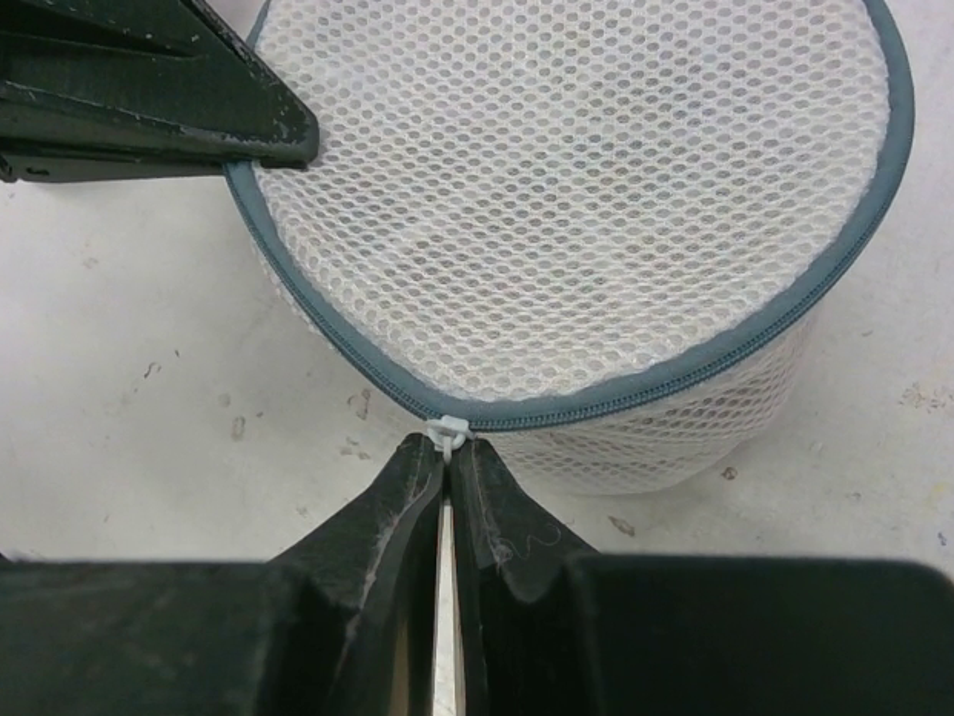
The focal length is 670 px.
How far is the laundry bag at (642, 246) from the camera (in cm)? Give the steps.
Physical span ~ 13.0 cm
Opposite edges: (257, 246), (862, 246)
Apparent span = 862 - 257 = 605 px
Depth = focal length * physical span / apparent span = 670 * 13.0 / 605 = 14.4 cm
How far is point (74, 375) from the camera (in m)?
0.34
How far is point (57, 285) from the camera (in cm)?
36.3
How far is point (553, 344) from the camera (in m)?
0.14
